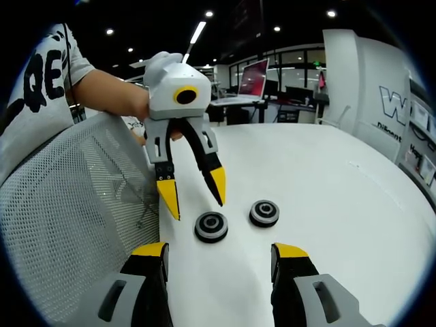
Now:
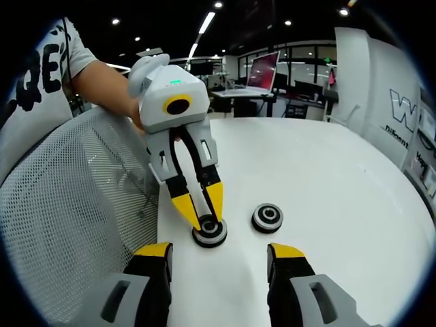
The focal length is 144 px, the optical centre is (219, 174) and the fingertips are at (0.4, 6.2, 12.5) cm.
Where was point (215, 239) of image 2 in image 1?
[216, 234]
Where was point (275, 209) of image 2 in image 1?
[271, 205]
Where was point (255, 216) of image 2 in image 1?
[252, 212]
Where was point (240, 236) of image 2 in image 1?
[238, 232]
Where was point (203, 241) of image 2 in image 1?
[204, 236]
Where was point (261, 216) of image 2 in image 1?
[258, 211]
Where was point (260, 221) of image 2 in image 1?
[257, 215]
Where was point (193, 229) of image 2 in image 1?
[195, 225]
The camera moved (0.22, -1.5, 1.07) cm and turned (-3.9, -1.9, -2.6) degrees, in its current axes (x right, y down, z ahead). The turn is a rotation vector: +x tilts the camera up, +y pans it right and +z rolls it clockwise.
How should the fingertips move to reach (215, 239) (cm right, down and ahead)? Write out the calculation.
In image 1: (216, 234)
Lens distortion: too large to triangulate
Depth by eye ≈ 15.4 cm
Right of the camera ≈ -0.5 cm
Down from the camera ≈ 7.5 cm
From the fingertips = (right, down, depth) − fingertips = (-0.5, 7.5, 15.4) − (0.4, 6.2, 12.5) = (-0.9, 1.3, 2.9) cm
Between the fingers? no
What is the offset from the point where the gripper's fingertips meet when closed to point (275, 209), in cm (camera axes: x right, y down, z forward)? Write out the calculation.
In image 1: (271, 205)
Lens distortion: too large to triangulate
Depth by eye ≈ 18.4 cm
Right of the camera ≈ 7.7 cm
Down from the camera ≈ 4.9 cm
From the fingertips = (right, down, depth) − fingertips = (7.7, 4.9, 18.4) − (0.4, 6.2, 12.5) = (7.3, -1.3, 5.9) cm
Between the fingers? no
